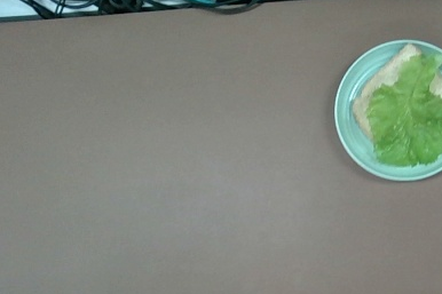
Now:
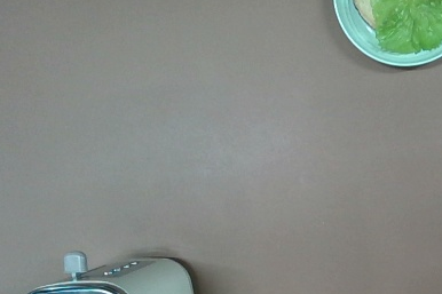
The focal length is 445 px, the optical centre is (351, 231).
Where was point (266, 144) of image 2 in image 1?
[263, 245]
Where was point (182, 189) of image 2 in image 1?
[180, 283]
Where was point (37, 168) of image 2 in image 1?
[43, 256]
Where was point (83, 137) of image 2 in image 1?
[89, 229]
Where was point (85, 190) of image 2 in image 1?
[86, 279]
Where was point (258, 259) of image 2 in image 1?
out of view
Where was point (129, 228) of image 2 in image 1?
out of view
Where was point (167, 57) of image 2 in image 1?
[175, 158]
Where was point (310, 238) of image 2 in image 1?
out of view
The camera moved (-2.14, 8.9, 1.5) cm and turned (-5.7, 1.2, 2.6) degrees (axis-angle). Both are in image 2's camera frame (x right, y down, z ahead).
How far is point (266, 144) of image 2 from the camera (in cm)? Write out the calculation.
Same point in image 1: (263, 245)
Lens distortion: small
With the camera's turn undone = (263, 245) rotated by (5.7, -1.2, -2.6) degrees = (253, 205)
Disparity in y = 205 - 144 = 61 px
Pixels from centre = 205 - 231 = -26 px
Depth = (focal length * move down - pixels from centre * move ahead) / disparity = (445 * 8.9 - (-26) * 1.5) / 61 = (3960.5 - (-39)) / 61 = 3999.5 / 61 = 65.6 cm
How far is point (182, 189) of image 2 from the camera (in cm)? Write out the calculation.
Same point in image 1: (180, 283)
Lens distortion: small
With the camera's turn undone = (180, 283) rotated by (5.7, -1.2, -2.6) degrees = (172, 247)
Disparity in y = 247 - 189 = 58 px
Pixels from centre = 247 - 231 = 16 px
Depth = (focal length * move down - pixels from centre * move ahead) / disparity = (445 * 8.9 - 16 * 1.5) / 58 = (3960.5 - 24) / 58 = 3936.5 / 58 = 67.9 cm
